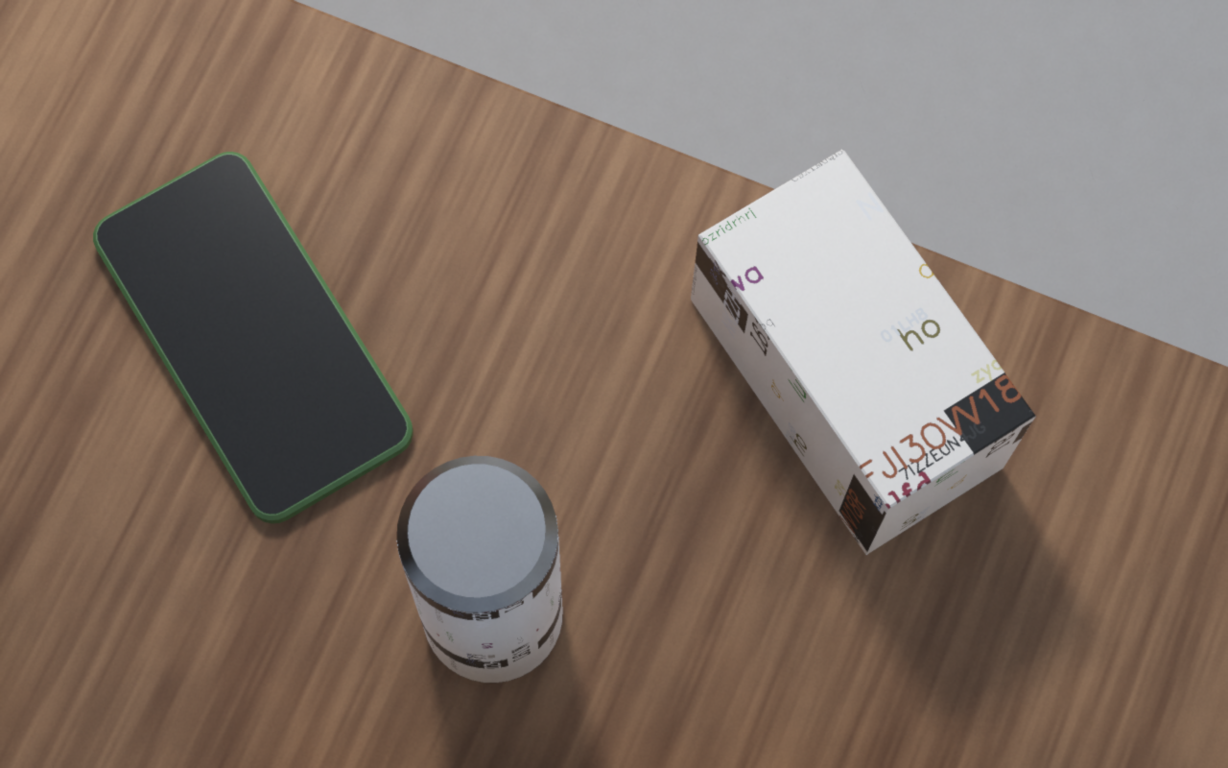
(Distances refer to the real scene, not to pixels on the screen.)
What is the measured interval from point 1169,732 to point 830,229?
0.230 metres

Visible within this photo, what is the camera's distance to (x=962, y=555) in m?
0.888

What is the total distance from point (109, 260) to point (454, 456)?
6.25 inches

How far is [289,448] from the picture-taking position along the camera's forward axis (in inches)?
35.02

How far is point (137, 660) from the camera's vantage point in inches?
34.33

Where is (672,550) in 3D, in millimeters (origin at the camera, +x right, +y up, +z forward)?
(22, -64, 887)

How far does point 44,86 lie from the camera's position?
3.099 feet

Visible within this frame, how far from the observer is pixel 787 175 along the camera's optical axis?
172.7 centimetres

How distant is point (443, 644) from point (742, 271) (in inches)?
6.87

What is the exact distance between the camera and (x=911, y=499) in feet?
2.732

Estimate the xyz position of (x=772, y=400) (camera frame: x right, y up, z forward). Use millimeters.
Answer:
(61, -6, 887)

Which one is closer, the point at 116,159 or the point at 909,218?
the point at 116,159

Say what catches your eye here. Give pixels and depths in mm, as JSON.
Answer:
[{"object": "can", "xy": [484, 566], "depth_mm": 747}]

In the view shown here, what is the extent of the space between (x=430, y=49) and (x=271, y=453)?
91.2 centimetres

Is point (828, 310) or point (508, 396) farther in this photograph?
point (508, 396)

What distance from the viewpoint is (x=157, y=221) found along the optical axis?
918 millimetres

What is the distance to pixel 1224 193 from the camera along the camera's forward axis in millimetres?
1726

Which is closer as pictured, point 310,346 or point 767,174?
point 310,346
